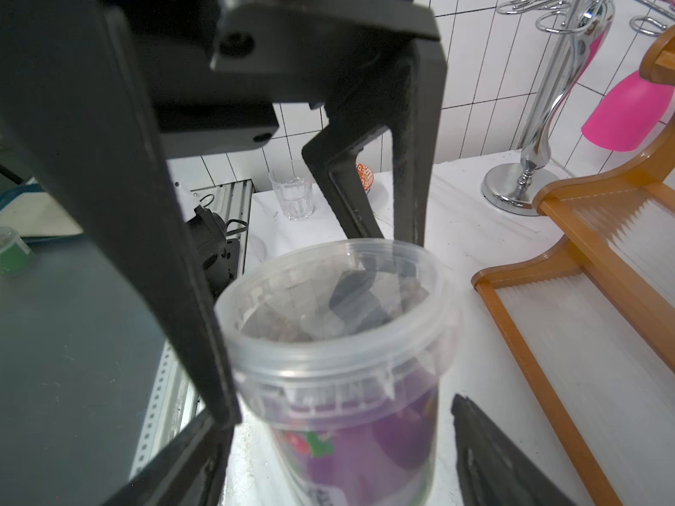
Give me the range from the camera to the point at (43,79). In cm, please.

4.4 cm.

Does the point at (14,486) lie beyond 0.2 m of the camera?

Yes.

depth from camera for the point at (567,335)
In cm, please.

37.9 cm.

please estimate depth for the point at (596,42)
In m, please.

0.389 m.

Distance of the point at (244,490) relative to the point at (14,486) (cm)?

27.2 cm.

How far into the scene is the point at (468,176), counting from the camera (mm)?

632 mm.

